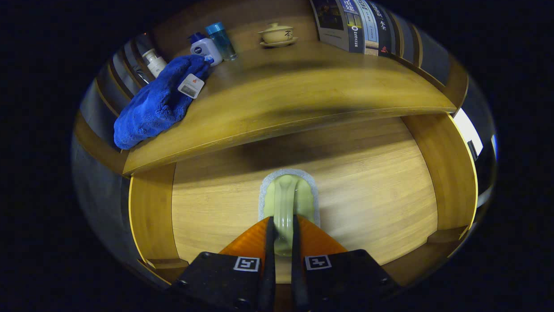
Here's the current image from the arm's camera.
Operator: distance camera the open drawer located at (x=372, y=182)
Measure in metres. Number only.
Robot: 0.175
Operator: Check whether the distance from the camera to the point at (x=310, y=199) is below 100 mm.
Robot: No.
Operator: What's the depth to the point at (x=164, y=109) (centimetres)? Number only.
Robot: 10.9
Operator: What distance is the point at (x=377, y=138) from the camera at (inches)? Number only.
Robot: 8.1
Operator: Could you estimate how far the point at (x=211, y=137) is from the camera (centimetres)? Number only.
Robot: 11.5
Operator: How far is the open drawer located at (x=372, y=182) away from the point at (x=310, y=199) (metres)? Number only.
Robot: 0.104
